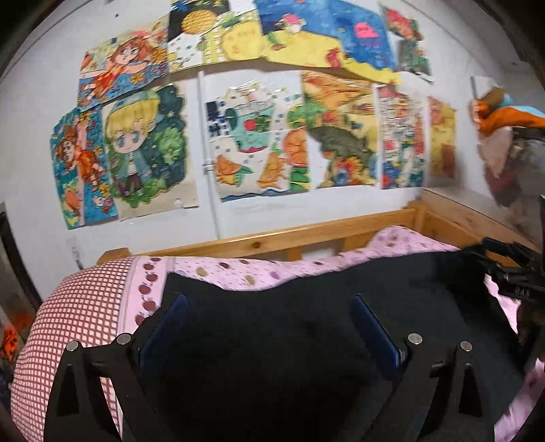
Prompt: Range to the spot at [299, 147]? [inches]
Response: 20.9in

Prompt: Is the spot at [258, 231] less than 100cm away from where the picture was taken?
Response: Yes

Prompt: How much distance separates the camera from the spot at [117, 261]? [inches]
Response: 11.1in

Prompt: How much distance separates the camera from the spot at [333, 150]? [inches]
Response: 21.8in

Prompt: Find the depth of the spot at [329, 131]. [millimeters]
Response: 526mm

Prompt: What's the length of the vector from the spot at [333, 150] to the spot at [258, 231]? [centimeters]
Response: 32.2cm

